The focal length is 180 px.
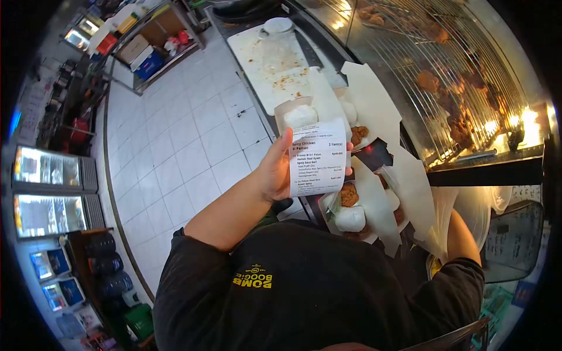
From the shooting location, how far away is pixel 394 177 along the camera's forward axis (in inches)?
17.07

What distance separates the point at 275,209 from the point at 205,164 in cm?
69.8

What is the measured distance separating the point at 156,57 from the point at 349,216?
218.5cm

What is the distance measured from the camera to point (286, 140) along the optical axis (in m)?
0.196

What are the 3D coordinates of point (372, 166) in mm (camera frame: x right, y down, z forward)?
(280, -41, 501)

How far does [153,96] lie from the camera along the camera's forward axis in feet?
4.981

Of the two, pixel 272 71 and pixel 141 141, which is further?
pixel 141 141

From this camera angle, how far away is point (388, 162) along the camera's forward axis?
1.580 feet

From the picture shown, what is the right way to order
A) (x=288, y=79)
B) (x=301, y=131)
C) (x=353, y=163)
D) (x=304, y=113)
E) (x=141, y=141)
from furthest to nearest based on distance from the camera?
(x=141, y=141) > (x=288, y=79) > (x=304, y=113) > (x=353, y=163) > (x=301, y=131)

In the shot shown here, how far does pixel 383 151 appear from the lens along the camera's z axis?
0.482 meters

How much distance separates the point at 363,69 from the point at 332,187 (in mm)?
337

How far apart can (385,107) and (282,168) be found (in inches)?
12.88

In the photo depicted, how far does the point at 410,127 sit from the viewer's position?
14.54 inches

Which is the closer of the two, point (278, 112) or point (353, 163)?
point (353, 163)

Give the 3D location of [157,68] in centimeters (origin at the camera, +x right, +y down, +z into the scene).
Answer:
(-138.2, -123.7, 134.7)

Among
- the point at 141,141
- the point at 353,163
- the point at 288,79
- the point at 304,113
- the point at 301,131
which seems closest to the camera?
the point at 301,131

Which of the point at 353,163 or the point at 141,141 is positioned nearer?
the point at 353,163

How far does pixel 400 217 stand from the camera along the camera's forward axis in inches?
17.36

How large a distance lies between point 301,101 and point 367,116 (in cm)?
19.6

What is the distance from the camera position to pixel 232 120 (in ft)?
4.473

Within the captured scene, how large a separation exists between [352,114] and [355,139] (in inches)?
3.30

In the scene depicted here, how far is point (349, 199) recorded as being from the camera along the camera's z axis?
0.465m

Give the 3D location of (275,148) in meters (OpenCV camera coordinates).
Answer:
(-0.007, -0.036, 0.205)
